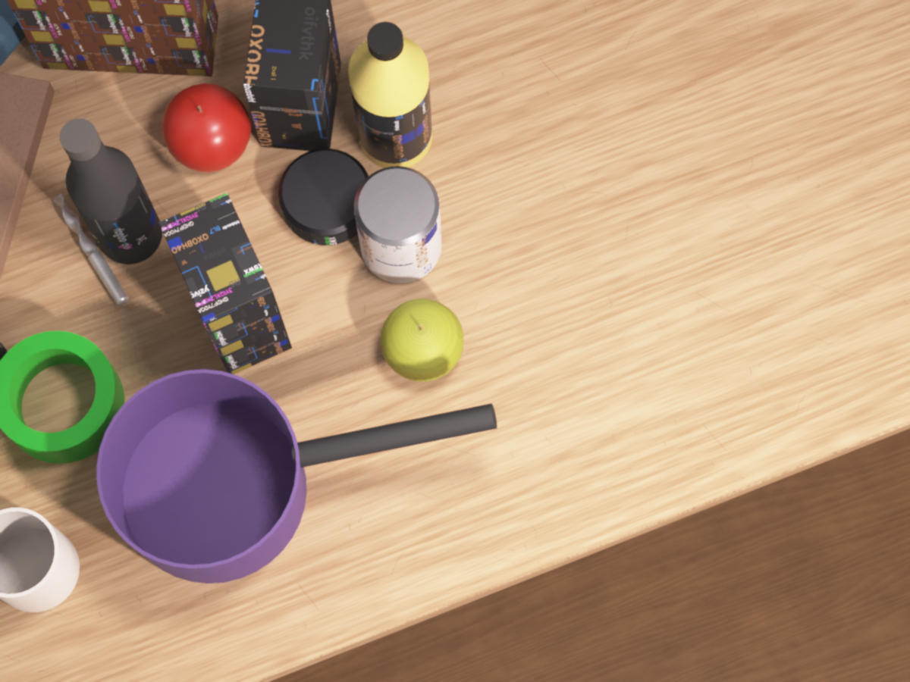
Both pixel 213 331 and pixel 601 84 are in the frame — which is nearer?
pixel 213 331

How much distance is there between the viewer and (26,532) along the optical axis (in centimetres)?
161.2

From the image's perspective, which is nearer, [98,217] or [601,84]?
[98,217]

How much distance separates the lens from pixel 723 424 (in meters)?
1.64

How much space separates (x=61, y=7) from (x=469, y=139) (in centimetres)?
38.9

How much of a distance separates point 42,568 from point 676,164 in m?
0.68

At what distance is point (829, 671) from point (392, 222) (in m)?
1.21

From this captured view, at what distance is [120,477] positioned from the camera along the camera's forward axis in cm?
161.0

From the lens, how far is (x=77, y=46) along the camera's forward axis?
1.69 meters

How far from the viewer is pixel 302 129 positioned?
1.67m

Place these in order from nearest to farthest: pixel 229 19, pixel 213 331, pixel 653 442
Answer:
pixel 213 331 → pixel 653 442 → pixel 229 19

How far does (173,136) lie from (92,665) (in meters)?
0.47

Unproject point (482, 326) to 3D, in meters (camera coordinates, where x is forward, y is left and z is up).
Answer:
(1.665, -0.025, 0.013)

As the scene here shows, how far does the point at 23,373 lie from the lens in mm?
1630

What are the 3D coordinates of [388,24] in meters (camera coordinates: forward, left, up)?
(1.526, 0.055, 0.263)

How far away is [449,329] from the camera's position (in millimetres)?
1601

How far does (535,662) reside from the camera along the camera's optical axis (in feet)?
8.20

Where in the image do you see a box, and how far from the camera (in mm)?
[227, 283], 1504 mm
